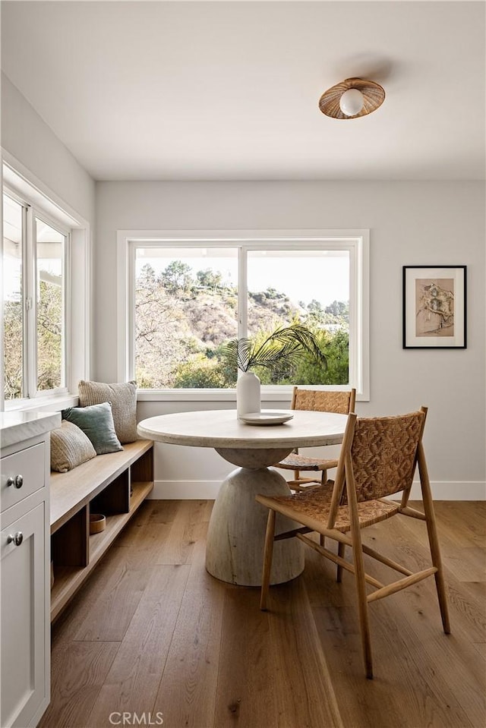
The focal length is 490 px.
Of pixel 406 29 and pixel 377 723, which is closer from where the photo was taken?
pixel 377 723

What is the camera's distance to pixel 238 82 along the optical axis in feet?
7.97

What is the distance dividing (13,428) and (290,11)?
74.1 inches

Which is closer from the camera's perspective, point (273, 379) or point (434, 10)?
point (434, 10)

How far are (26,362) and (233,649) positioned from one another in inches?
78.5

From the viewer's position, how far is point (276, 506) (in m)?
2.01

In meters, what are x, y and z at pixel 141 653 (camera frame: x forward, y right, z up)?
(1.77, -0.37, -1.05)

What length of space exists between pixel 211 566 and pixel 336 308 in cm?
232

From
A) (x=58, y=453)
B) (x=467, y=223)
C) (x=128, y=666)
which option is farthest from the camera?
(x=467, y=223)

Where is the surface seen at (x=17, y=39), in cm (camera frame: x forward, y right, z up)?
(210, -96, 139)

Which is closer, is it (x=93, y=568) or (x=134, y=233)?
(x=93, y=568)

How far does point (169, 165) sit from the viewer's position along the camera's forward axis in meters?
3.50

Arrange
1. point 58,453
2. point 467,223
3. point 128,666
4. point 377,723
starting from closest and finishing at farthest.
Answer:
point 377,723
point 128,666
point 58,453
point 467,223

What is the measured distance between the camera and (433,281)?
12.6ft

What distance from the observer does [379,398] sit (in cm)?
384

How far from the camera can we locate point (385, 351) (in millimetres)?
3840

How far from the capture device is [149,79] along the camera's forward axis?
94.6 inches

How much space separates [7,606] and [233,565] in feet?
4.24

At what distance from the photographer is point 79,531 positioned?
219cm

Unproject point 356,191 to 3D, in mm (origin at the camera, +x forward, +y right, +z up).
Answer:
(3820, 886, 1346)

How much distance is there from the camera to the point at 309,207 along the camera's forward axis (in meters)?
3.81

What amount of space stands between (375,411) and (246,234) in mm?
1713

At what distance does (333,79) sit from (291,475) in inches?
108
